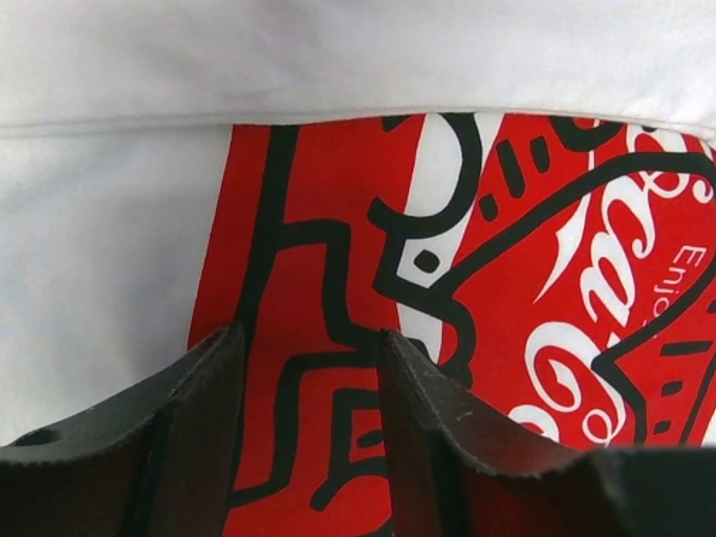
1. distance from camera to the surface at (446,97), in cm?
around 16.0 centimetres
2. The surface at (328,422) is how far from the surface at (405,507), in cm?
around 7.9 centimetres
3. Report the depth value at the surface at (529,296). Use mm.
around 195 millimetres
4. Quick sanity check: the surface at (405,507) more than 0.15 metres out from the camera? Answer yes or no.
no
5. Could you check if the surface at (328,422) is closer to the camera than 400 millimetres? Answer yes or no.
yes
